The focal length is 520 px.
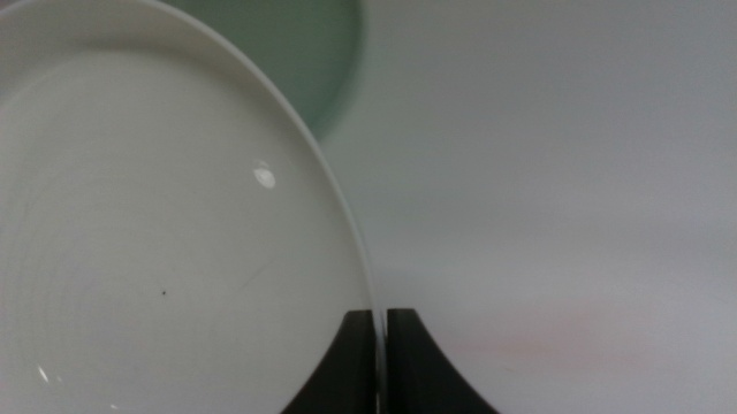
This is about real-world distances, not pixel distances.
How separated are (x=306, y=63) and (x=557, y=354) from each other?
25.8cm

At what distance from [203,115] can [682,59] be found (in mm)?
270

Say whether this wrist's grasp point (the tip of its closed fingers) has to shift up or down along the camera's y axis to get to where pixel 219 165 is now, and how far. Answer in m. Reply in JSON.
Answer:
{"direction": "up", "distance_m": 0.047}

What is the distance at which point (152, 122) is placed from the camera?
0.573 ft

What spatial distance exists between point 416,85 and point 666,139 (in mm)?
150

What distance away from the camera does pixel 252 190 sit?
16.8 centimetres

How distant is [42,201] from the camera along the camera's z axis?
17.8 centimetres

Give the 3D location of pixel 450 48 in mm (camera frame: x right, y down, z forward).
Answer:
(60, -107, 345)

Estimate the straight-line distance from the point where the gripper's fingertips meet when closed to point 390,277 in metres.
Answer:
0.20

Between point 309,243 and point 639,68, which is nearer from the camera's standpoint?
point 309,243

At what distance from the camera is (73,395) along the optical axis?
173 mm

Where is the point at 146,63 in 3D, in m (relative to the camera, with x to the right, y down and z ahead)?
(-0.073, -0.050, 0.178)

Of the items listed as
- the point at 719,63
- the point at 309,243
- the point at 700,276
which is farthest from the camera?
the point at 719,63

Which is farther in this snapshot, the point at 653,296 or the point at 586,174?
the point at 586,174

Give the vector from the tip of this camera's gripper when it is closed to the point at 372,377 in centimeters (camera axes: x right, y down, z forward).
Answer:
(-0.5, -0.3, -2.8)

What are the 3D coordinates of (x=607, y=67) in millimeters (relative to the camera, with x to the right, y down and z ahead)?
(145, -84, 308)

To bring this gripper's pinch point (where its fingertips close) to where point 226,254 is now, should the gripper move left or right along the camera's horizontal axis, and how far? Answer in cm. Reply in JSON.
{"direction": "left", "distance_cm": 5.1}

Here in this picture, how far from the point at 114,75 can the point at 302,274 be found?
9.5 centimetres

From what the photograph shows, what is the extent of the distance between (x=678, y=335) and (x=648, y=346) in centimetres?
1.5

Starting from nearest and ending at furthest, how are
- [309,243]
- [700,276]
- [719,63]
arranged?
[309,243], [700,276], [719,63]

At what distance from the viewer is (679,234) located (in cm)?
27.2

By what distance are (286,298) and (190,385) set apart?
0.137 feet

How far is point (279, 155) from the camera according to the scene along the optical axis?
168 millimetres

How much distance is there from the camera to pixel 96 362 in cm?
17.3

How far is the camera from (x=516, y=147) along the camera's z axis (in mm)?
313

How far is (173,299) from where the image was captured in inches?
6.67

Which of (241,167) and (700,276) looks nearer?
(241,167)
